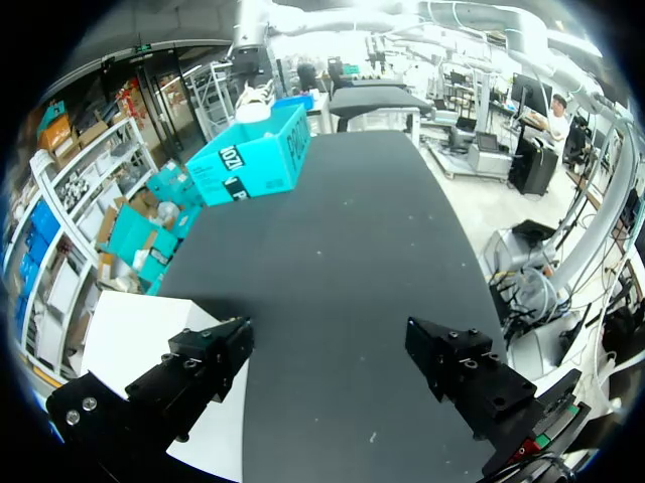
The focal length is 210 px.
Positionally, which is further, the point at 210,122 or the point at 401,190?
the point at 210,122

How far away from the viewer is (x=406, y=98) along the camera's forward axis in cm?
125.9

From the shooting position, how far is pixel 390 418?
19.2cm

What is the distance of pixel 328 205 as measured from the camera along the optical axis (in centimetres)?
46.8

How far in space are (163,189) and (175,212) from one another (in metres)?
0.290

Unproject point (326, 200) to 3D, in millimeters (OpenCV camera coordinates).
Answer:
(-7, -108, 482)

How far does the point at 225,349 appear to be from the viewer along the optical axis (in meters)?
0.073

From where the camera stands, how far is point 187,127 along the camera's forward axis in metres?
2.807

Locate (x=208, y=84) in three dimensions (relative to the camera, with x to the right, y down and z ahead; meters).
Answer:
(-2.100, -2.843, 2.404)

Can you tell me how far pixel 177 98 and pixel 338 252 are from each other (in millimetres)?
4388

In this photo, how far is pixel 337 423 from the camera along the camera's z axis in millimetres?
199

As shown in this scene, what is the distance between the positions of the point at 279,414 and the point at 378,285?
9.51 inches

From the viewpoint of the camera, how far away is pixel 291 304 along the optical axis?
32.5cm

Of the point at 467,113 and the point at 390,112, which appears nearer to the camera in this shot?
the point at 390,112

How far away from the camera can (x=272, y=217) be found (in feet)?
1.560

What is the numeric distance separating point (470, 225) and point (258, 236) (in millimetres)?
1447

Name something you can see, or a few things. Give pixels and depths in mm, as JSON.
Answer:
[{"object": "shoebox", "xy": [253, 162], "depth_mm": 465}]

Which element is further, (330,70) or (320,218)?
(330,70)
